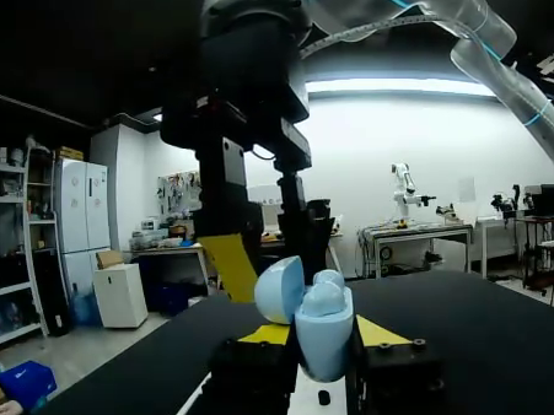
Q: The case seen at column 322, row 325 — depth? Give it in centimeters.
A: approximately 8.5 cm
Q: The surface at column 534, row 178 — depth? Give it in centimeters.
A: approximately 234.2 cm
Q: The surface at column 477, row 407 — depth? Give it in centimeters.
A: approximately 12.2 cm
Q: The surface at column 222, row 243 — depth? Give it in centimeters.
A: approximately 11.2 cm
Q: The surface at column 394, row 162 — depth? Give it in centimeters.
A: approximately 287.4 cm
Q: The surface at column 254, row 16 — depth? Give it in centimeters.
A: approximately 15.4 cm
